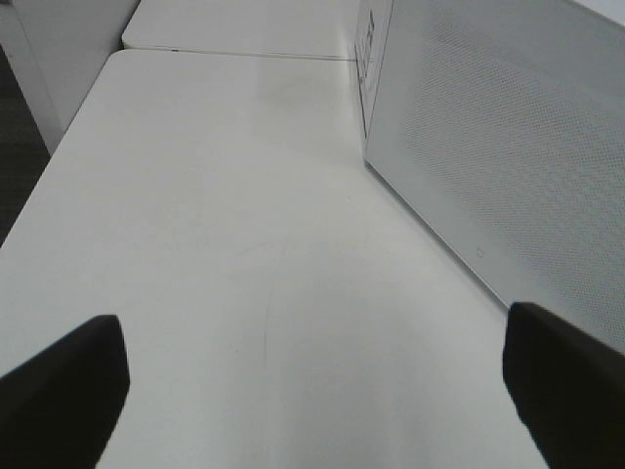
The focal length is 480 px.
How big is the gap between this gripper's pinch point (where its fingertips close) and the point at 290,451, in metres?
0.241

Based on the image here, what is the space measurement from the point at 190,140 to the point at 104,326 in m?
0.453

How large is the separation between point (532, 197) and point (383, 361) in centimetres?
16.4

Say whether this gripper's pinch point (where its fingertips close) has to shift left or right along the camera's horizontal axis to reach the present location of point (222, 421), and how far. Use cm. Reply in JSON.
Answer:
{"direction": "left", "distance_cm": 6.1}

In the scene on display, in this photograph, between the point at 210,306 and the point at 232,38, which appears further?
the point at 232,38

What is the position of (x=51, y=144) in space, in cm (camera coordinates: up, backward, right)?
(7.8, -55.3, -29.5)

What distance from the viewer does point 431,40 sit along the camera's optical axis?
1.259 ft

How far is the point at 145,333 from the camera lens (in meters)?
0.378

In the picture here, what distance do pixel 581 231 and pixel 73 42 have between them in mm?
545

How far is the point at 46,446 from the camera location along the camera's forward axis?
0.286 feet

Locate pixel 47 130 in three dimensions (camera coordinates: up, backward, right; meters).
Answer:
(0.092, -0.541, -0.293)

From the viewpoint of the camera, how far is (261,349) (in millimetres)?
374

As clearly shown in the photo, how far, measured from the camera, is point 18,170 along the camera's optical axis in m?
1.378

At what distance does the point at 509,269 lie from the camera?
0.393 metres

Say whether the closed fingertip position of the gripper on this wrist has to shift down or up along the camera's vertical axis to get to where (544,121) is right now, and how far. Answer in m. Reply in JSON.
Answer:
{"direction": "up", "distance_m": 0.092}

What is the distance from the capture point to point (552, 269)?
354 mm

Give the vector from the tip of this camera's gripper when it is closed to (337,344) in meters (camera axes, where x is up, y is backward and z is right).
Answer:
(-0.072, -0.259, 0.021)

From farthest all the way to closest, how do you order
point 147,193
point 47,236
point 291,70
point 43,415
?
point 291,70 → point 147,193 → point 47,236 → point 43,415

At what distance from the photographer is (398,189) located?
492mm

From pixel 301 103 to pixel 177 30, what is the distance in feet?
0.805

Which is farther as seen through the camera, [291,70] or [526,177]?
[291,70]

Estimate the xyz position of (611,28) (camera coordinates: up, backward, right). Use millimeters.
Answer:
(101, -266, 165)

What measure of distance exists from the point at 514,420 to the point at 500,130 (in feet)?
0.685

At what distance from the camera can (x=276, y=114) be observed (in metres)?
0.581

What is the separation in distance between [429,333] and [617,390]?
0.321 metres

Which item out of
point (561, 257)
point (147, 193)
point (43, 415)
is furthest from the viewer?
point (147, 193)
